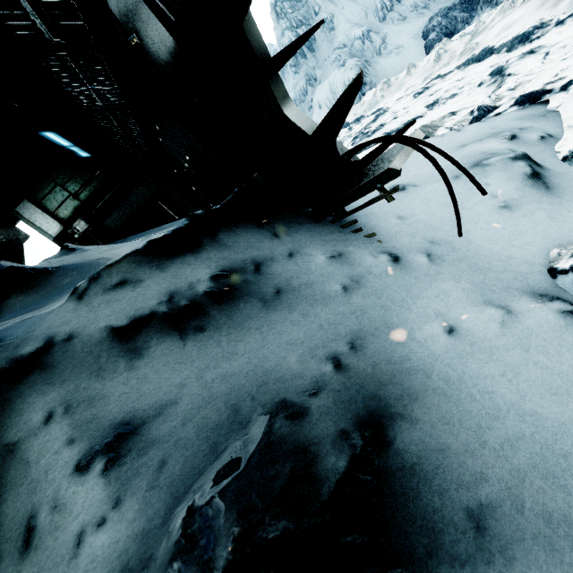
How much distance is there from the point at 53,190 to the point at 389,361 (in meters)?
5.65

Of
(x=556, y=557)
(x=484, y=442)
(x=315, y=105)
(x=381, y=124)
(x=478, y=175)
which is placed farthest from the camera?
(x=315, y=105)

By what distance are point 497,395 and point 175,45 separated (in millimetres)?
2255

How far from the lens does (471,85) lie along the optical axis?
6.23 meters

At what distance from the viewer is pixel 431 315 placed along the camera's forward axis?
4.73ft

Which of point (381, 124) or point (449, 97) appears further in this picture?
point (381, 124)

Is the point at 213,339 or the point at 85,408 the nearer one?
the point at 85,408

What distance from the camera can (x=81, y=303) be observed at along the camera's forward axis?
4.50 ft

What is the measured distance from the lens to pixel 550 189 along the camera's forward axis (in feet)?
6.79

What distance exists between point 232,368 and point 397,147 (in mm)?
1347

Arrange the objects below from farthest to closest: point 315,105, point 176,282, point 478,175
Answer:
point 315,105 → point 478,175 → point 176,282

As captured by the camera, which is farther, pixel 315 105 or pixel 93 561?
pixel 315 105

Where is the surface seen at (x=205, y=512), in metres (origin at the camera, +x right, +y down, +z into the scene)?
(-0.18, 0.49, 0.62)

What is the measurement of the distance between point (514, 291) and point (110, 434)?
6.32 ft

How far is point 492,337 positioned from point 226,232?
1521mm

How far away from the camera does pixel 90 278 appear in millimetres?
1444

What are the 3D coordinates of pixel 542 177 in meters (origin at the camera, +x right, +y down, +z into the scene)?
(1.90, -0.81, 2.13)

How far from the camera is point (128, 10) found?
1519mm

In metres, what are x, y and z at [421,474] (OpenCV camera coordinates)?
(0.43, 0.60, 0.91)

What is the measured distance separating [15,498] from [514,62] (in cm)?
809

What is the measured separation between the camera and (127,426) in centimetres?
99

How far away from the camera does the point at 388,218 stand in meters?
2.15

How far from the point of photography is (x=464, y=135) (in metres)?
3.14
